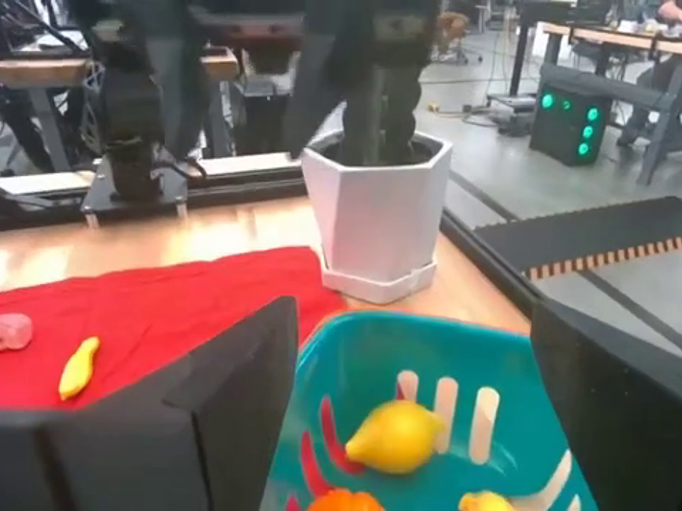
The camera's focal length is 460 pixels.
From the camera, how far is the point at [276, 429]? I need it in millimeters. Estimated at 99 mm.
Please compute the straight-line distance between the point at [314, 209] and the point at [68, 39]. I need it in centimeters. I get 192.8 cm.
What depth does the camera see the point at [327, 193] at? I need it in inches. Depth: 16.4 in.
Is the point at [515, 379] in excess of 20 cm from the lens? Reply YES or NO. YES
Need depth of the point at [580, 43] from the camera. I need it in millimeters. It's 3409 mm away.
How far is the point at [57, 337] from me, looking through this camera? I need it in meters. It's about 0.414 m away.
